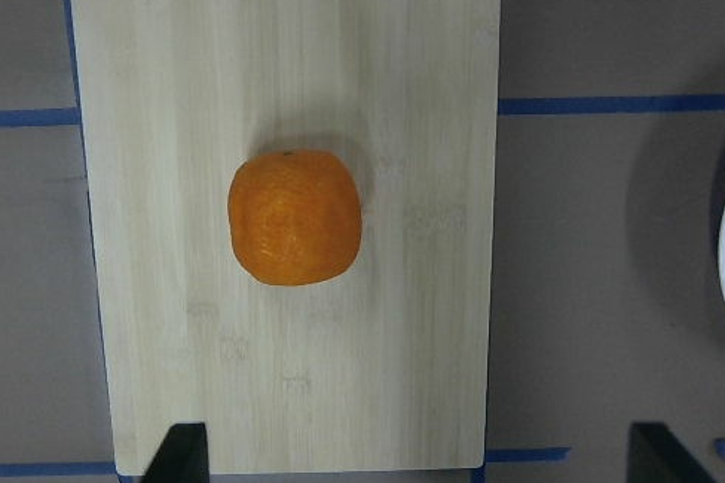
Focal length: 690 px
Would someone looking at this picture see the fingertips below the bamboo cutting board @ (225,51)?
yes

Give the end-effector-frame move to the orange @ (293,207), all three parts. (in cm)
left 4.6 cm / up 3.0 cm / forward 18.6 cm

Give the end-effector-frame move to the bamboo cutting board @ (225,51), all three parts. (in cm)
left 9.0 cm / up 11.2 cm / forward 24.2 cm

